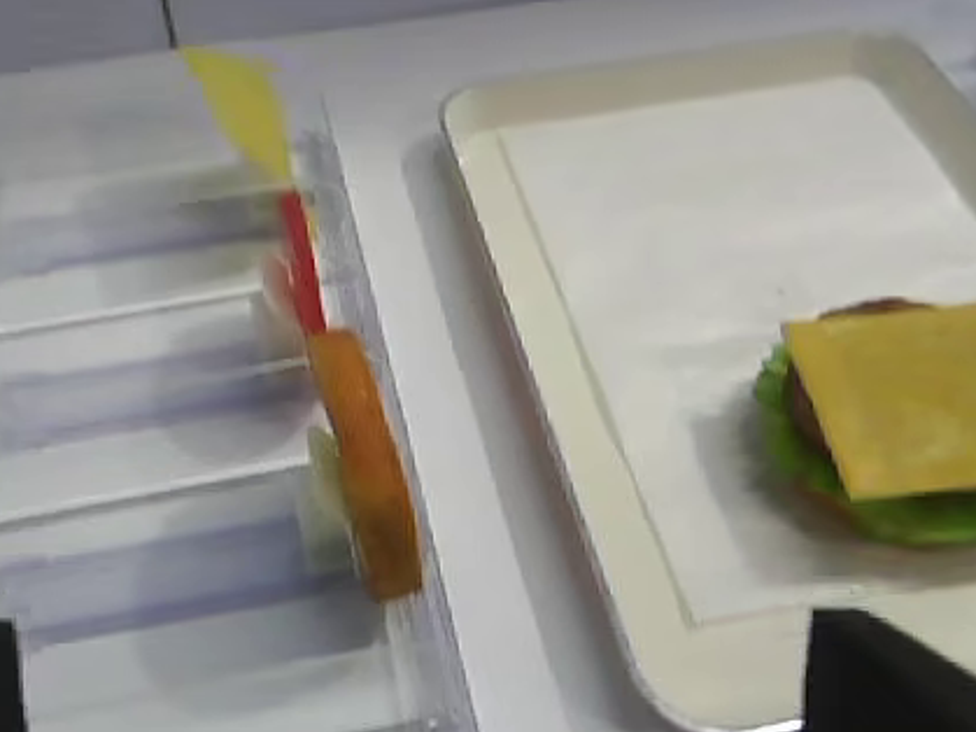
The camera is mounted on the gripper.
Could you tell me how far to the left or right the orange-yellow cheese slice near [942, 397] is from the fingers? Answer: 19 cm to the right
how far is the orange-yellow cheese slice near [942, 397] in front of gripper along the direction its pointing Answer: 28 cm
